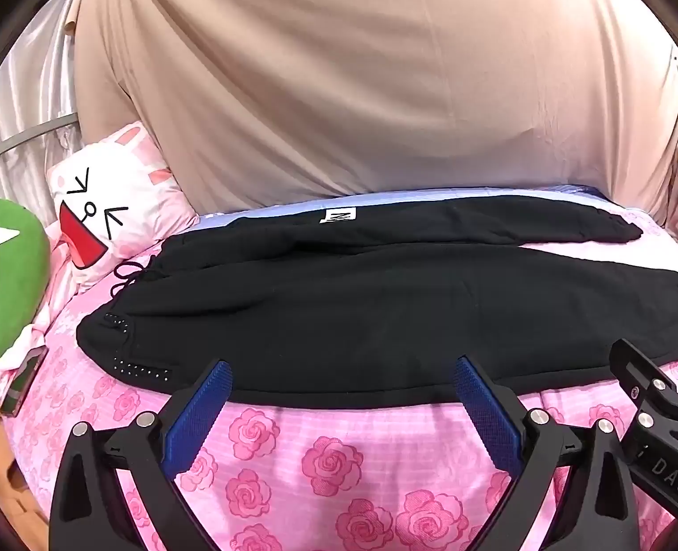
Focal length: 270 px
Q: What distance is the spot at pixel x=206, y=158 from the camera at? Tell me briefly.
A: Close to 52.3 centimetres.
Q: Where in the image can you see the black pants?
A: x=365, y=305
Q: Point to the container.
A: I don't see any container in this image.
